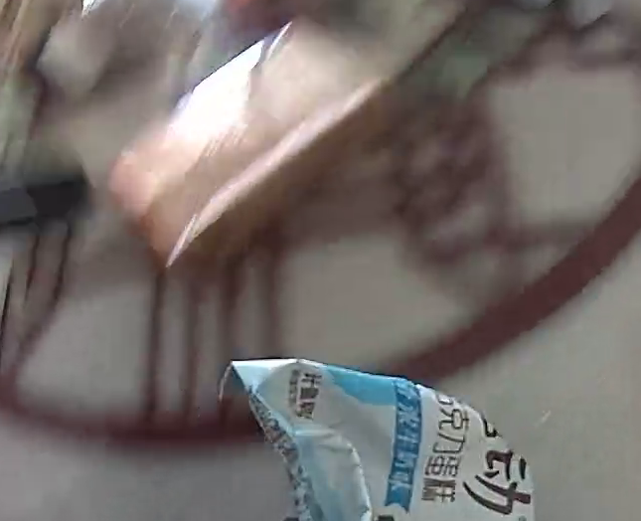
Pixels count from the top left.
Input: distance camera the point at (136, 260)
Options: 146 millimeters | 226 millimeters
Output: 226 millimeters
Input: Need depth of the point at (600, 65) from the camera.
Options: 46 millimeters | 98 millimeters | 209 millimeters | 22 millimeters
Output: 209 millimeters
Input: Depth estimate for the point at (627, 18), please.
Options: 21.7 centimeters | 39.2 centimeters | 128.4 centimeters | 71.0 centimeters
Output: 21.7 centimeters
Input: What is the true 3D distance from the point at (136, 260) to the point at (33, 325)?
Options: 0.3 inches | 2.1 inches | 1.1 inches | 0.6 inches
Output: 2.1 inches
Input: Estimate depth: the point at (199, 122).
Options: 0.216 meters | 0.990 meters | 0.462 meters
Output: 0.216 meters
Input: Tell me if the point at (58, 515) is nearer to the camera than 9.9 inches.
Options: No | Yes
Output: Yes
